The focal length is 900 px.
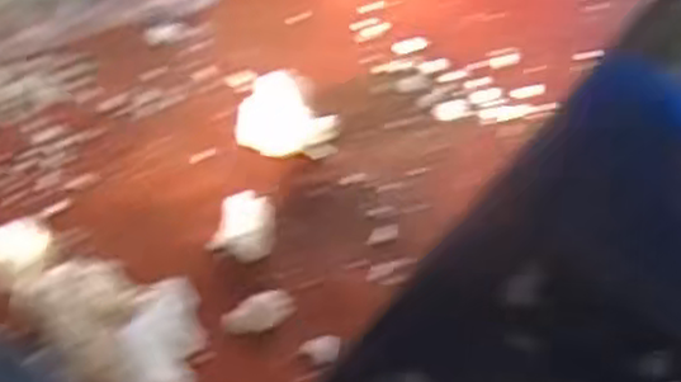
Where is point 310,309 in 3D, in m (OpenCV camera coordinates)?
(-0.016, 0.061, 0.469)

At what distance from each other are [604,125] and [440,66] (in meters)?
0.28

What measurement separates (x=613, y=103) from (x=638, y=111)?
0.89 inches

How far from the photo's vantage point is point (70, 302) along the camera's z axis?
16.78 inches

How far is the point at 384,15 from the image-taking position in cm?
62.6

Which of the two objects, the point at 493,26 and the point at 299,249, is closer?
the point at 299,249

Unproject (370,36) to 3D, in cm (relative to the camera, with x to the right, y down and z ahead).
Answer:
(2.0, -10.4, 61.4)

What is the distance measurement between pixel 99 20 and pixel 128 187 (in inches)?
5.15

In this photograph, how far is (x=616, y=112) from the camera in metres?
0.81

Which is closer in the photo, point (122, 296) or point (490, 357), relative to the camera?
point (122, 296)

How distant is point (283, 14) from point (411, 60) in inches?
3.61

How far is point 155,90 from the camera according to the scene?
1.840 ft

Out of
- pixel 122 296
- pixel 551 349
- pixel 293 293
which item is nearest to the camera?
pixel 122 296

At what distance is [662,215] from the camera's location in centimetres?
80.9

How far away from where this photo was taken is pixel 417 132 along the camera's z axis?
1.850ft

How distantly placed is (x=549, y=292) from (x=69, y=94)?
0.51 metres

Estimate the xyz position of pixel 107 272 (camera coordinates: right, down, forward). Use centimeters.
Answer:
(-11.7, 4.1, 45.0)

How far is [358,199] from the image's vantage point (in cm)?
52.3

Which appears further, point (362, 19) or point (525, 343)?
point (525, 343)

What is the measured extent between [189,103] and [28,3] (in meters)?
0.12

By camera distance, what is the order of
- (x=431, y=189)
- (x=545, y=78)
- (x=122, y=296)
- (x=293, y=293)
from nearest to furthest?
(x=122, y=296) → (x=293, y=293) → (x=431, y=189) → (x=545, y=78)

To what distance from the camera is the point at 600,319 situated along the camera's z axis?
849 mm

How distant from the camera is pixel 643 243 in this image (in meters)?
0.82
